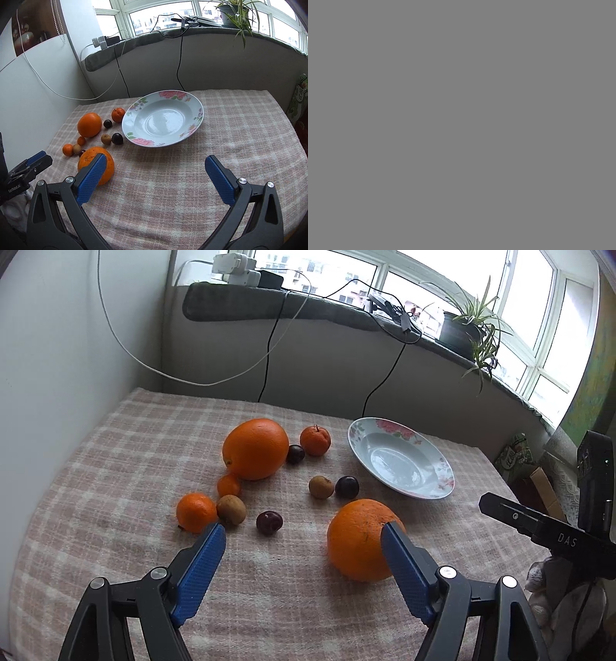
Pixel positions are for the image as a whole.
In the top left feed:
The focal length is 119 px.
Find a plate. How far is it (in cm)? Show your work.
Location: (198, 109)
Opposite edges: (122, 130), (203, 107)
Apparent size = √((203 − 122)² + (130 − 107)²) = 84 px
True size ≈ 17.7 cm
Distance = focal length × true size ÷ apparent size = 119 × 17.7 ÷ 84 = 25.1 cm
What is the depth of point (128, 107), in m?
0.37
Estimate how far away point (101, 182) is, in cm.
17.3
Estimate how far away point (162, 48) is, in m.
0.38
